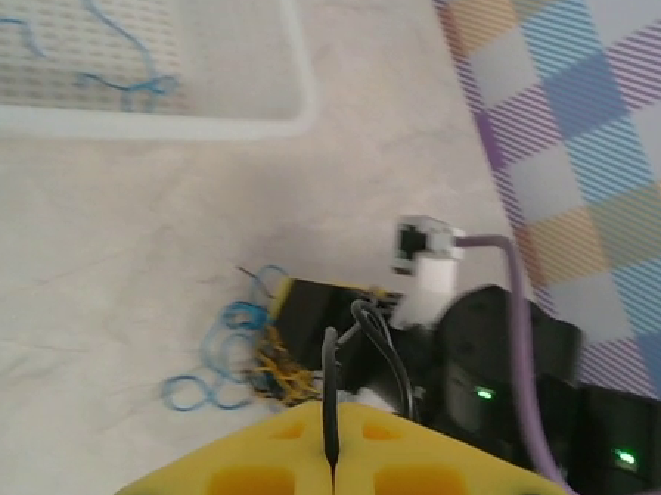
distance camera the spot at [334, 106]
0.588 m

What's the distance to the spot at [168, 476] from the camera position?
0.070 m

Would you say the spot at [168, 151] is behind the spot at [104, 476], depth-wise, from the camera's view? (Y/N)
Y

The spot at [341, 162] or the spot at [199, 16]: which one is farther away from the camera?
the spot at [341, 162]

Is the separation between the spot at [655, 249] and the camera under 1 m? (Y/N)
Y

